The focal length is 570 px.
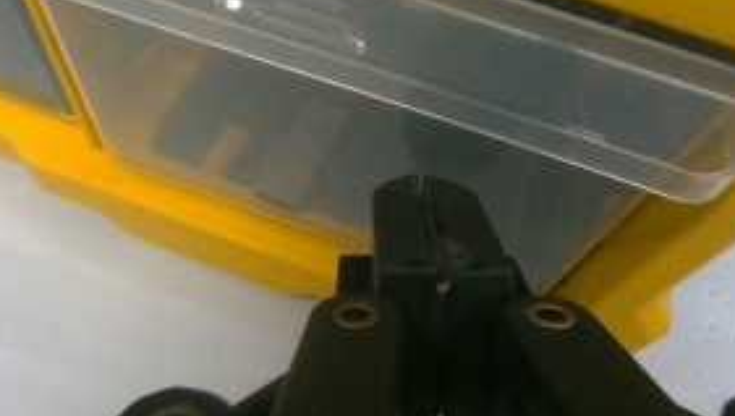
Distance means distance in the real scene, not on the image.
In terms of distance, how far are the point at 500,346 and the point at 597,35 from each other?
0.041 meters

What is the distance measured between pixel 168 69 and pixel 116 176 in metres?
0.044

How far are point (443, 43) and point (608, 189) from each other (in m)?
0.042

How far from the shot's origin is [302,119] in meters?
0.110

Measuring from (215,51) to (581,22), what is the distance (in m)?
0.063

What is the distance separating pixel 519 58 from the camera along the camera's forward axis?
0.073m

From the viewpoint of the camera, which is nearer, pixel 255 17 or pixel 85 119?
pixel 255 17

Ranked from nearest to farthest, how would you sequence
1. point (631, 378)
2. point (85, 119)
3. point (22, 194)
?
point (631, 378) < point (85, 119) < point (22, 194)

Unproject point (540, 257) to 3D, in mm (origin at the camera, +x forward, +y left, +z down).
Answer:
(98, -30, 8)

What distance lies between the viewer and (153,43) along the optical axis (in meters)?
0.105

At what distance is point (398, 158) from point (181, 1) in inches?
1.59

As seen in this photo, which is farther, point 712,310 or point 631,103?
point 712,310

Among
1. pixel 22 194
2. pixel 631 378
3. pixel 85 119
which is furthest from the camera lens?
pixel 22 194

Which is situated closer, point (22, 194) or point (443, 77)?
point (443, 77)

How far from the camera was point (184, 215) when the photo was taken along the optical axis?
0.456 ft

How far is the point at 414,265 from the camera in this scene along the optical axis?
81 mm

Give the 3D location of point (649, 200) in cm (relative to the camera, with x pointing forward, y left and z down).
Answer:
(9.5, -4.7, -0.1)

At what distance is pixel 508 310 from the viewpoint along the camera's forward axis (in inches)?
2.97

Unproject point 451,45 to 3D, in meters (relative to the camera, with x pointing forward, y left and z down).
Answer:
(0.074, -0.011, -0.021)

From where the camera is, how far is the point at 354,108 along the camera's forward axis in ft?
0.338

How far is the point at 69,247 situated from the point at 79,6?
77 mm

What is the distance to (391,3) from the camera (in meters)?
0.073

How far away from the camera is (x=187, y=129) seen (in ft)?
0.406
